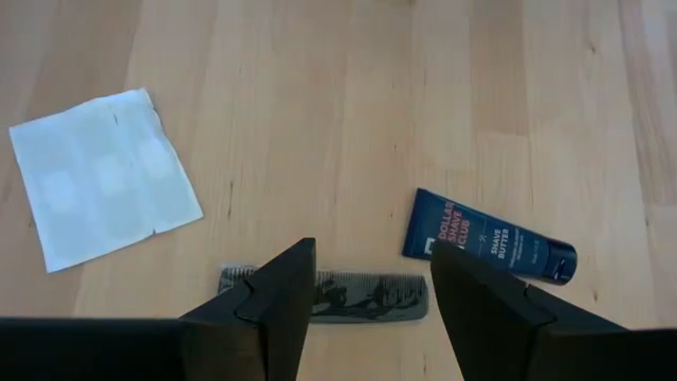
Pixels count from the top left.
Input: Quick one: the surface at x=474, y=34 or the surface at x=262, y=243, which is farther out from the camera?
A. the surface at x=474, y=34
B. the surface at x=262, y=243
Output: A.
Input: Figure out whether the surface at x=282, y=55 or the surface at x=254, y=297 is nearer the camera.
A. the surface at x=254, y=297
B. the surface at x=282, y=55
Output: A.
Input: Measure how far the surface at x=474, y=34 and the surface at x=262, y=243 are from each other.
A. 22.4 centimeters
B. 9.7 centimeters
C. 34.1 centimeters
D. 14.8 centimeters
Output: A.
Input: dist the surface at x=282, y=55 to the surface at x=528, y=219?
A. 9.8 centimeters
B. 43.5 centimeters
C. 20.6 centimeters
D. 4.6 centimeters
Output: C.
